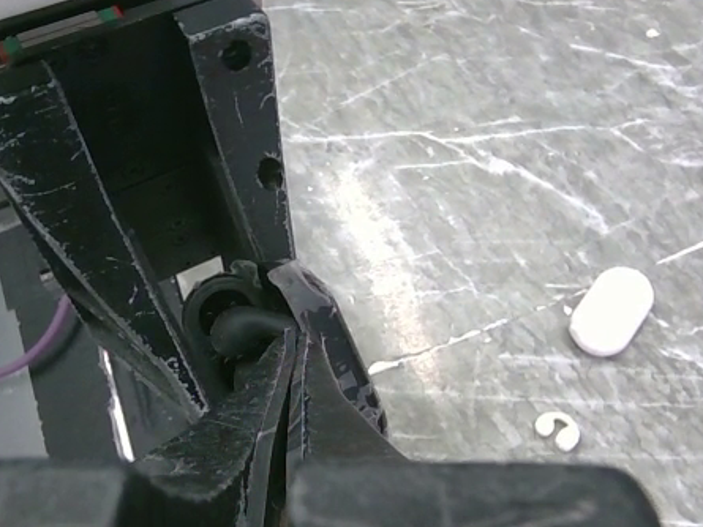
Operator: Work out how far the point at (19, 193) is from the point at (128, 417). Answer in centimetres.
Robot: Roughly 31.6 cm.
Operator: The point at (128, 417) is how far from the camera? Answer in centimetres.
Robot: 41.9 cm or so.
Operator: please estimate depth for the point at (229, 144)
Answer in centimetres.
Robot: It's about 16.0 cm away.
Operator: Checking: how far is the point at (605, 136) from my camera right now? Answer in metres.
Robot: It's roughly 0.496 m from the lens.
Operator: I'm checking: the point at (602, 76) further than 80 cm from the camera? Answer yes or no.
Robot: No
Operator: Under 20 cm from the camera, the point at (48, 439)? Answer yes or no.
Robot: No
